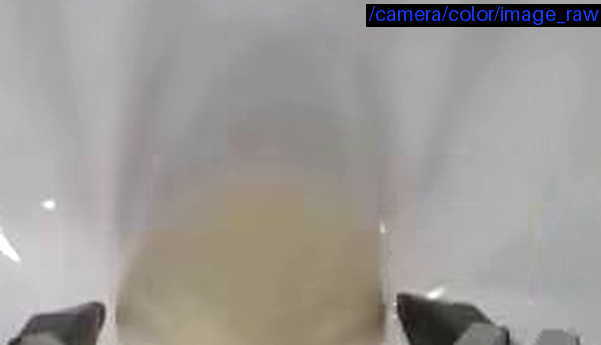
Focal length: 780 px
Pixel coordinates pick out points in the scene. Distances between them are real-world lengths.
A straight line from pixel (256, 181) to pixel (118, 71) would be 5.6 cm long.
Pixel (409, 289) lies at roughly 26.1 cm from the camera.
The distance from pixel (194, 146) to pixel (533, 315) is 12.7 cm.
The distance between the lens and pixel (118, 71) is 23.5 cm.
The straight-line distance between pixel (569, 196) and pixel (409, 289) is 6.1 cm.
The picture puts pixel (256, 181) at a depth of 24.6 cm.
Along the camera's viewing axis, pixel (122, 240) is 24.4 cm out.
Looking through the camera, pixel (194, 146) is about 24.3 cm away.
